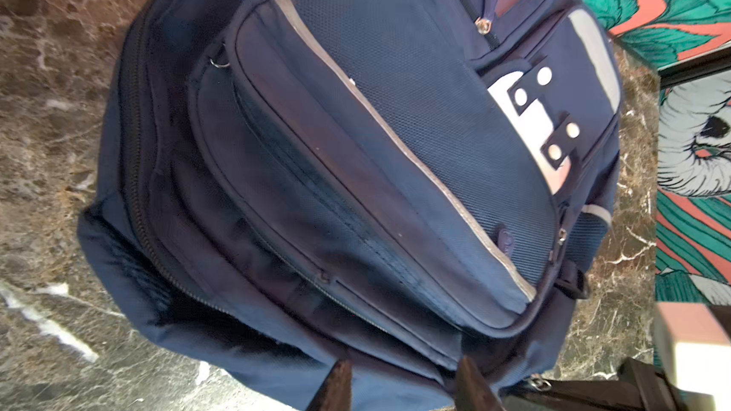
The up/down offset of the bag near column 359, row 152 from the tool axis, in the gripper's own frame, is 5 cm up.
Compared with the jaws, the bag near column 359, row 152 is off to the left.
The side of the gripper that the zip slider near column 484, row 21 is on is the right.
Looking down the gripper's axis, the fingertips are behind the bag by 8 cm.
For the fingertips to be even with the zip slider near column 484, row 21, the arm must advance 18 cm.
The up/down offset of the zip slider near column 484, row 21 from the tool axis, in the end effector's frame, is 11 cm up.
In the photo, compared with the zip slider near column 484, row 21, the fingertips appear lower.
